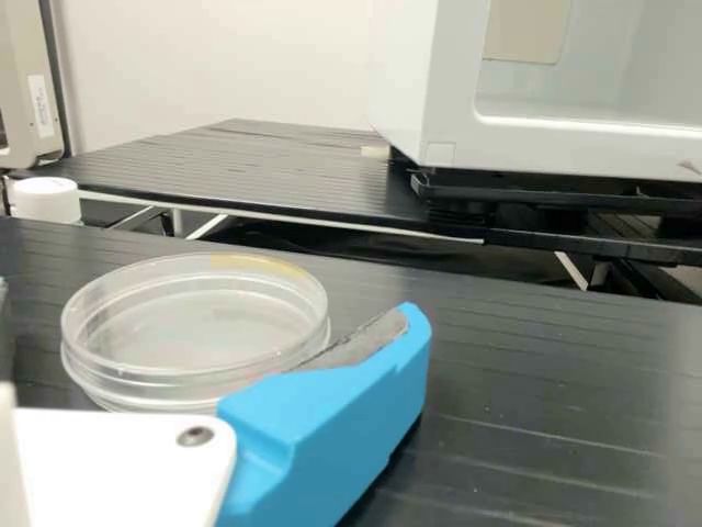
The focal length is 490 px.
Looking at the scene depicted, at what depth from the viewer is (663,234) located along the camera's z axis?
375mm

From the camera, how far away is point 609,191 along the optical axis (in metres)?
0.379

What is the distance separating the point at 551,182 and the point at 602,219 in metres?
0.057

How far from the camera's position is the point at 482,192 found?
1.241 ft

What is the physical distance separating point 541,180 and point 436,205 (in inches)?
3.18

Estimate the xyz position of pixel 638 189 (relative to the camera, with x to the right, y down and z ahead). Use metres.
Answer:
(0.220, -0.056, 0.379)

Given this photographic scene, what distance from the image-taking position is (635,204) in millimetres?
372

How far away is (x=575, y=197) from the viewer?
1.234ft

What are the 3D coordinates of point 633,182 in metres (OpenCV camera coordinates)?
(0.215, -0.061, 0.377)

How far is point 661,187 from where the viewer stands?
14.87 inches

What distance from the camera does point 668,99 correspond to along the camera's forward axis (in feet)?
1.675

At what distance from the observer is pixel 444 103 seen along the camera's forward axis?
351mm

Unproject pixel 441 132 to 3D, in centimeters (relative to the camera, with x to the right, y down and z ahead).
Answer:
(6.6, -9.4, 35.8)

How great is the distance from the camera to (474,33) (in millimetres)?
330

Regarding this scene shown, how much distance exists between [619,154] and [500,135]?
88mm
